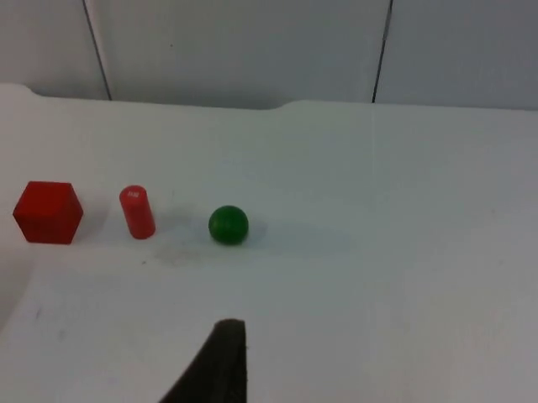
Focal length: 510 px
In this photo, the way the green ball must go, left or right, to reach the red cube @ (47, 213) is left.
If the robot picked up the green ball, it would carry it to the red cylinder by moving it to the left in the frame.
